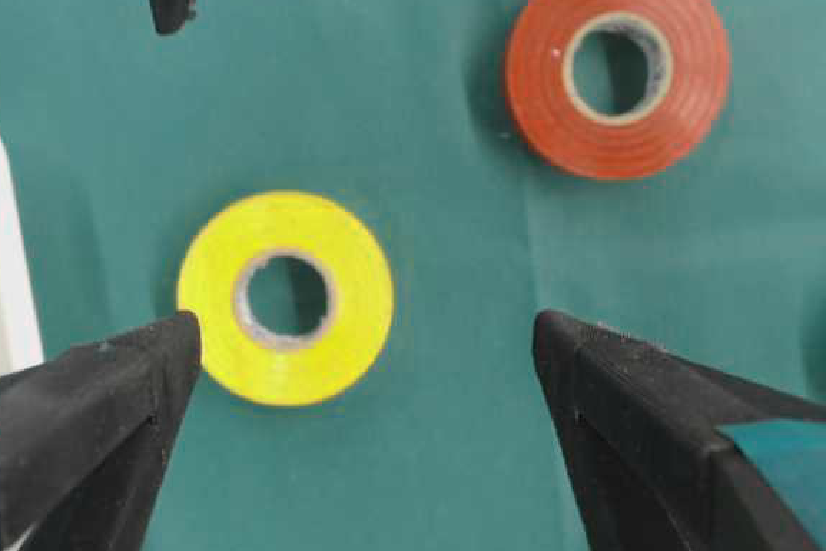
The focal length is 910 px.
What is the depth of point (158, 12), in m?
0.156
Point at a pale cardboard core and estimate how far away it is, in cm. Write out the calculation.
Pixel: (279, 342)
Endpoints: (234, 300), (337, 300)
Size in the image = 337 - 234 = 103 px
Actual size ≈ 3.7 cm
Depth = focal length · actual size / size in the image = 910 · 3.7 / 103 = 32.7 cm
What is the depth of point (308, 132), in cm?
32.8
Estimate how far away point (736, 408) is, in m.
0.109
